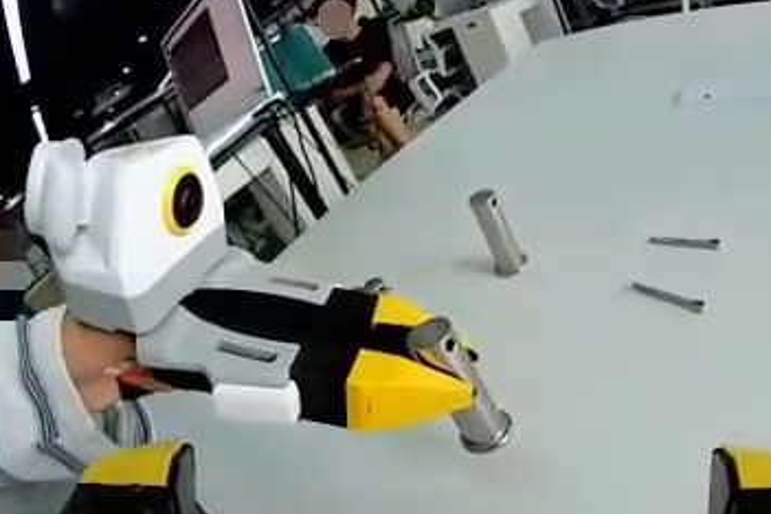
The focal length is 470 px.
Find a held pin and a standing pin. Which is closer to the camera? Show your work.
Held pin: at (479, 416), depth ≈ 18.5 cm
Standing pin: at (490, 231), depth ≈ 32.8 cm
Comparison: 18.5 < 32.8
Answer: held pin
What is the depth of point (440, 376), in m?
0.17
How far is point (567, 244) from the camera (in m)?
0.34
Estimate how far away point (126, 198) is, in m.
0.14
